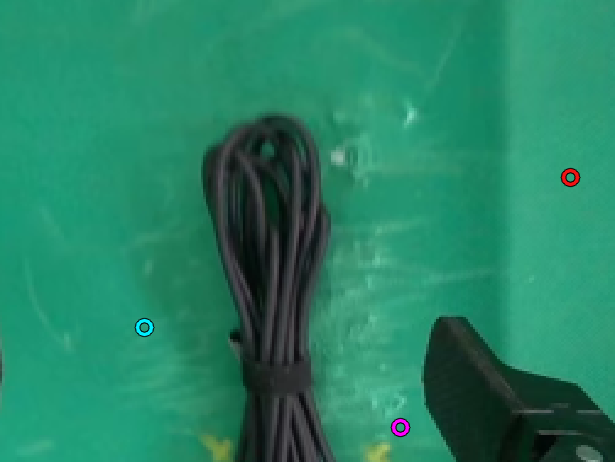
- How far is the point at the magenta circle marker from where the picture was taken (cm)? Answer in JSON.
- {"value_cm": 26.8}
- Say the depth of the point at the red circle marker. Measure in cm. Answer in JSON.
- {"value_cm": 24.9}
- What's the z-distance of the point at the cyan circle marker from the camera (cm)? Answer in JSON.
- {"value_cm": 26.7}
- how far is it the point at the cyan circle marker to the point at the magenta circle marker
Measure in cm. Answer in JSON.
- {"value_cm": 10.8}
